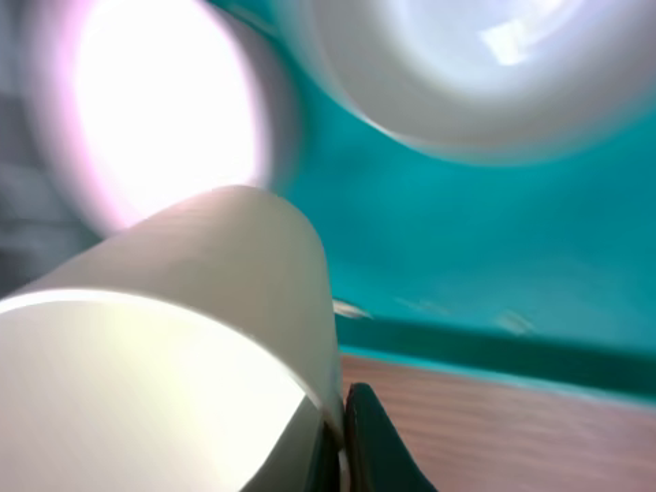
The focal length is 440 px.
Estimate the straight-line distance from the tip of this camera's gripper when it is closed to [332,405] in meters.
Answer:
0.018

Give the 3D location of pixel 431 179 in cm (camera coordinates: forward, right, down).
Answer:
(18.9, 4.4, -2.8)

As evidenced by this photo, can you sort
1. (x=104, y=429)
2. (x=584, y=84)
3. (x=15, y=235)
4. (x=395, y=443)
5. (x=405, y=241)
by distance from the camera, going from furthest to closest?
(x=15, y=235), (x=405, y=241), (x=584, y=84), (x=104, y=429), (x=395, y=443)

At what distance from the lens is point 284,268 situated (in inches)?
3.79

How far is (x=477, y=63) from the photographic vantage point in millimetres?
161

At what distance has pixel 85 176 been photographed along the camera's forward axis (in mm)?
236

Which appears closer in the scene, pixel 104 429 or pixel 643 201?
pixel 104 429

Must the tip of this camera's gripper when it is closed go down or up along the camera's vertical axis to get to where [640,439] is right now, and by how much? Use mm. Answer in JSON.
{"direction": "down", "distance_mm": 47}

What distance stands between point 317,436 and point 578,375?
14.7 centimetres

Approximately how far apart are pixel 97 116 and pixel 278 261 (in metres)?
0.176

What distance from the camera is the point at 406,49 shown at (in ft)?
0.565

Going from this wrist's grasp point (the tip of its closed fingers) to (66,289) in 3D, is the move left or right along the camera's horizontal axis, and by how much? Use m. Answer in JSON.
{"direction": "left", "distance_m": 0.042}

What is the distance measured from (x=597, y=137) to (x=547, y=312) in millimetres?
72

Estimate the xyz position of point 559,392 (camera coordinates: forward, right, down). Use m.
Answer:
(0.193, 0.103, 0.065)

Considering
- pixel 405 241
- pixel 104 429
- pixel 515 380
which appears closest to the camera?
pixel 104 429

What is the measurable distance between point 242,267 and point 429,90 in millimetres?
124

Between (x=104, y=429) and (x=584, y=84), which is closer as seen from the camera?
(x=104, y=429)

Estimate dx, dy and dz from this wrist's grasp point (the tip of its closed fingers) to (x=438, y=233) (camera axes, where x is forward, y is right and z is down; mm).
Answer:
(100, 46, -40)

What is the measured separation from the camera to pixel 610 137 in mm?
152

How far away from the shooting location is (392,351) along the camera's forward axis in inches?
8.31

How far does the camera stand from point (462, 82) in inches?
6.51

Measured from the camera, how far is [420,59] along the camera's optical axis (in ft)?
0.561

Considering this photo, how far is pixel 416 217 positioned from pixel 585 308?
0.254 feet

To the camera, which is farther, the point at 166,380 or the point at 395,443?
the point at 166,380

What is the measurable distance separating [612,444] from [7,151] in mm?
313

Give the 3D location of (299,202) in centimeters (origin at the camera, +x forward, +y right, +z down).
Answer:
(22.7, -1.4, -2.2)

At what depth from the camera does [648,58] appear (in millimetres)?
137
